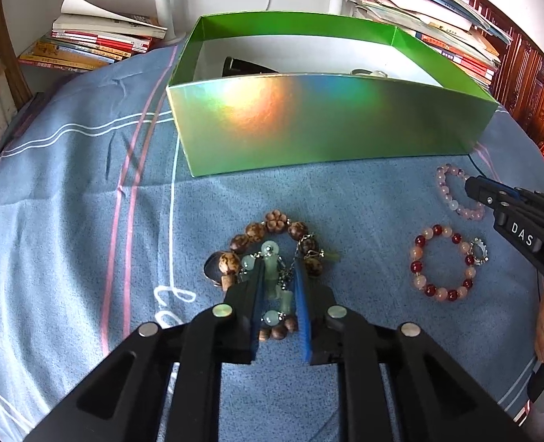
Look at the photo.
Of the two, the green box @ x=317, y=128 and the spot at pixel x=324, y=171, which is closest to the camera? Looks like the green box @ x=317, y=128.
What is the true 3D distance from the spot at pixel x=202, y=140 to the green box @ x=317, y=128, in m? About 0.07 m apart.
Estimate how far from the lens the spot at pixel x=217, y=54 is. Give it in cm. I'd estimate 24 cm.
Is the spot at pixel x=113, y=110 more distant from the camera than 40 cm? no
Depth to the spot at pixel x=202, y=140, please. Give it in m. I'd estimate 0.13 m.
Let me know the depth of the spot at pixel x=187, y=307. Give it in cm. It's roughly 12 cm from the lens.
